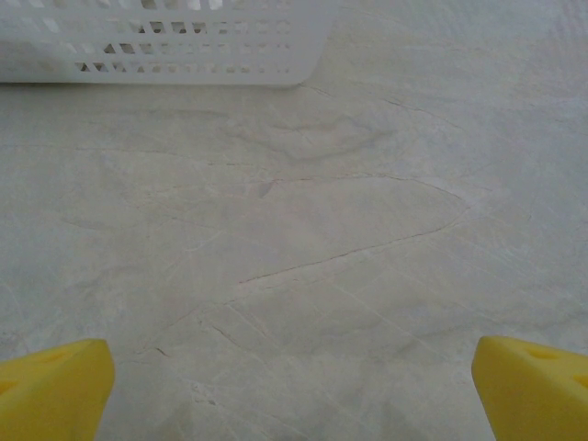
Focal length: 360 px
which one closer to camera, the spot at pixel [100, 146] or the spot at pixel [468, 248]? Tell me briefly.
The spot at pixel [468, 248], it seems.

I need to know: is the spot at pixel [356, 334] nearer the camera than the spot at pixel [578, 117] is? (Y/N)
Y

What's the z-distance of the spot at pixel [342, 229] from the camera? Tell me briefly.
The camera is 16.9 cm from the spot at pixel [342, 229].

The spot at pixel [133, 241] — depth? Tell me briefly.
16.4 cm or so.

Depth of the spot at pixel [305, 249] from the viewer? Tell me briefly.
Maybe 16.2 cm.

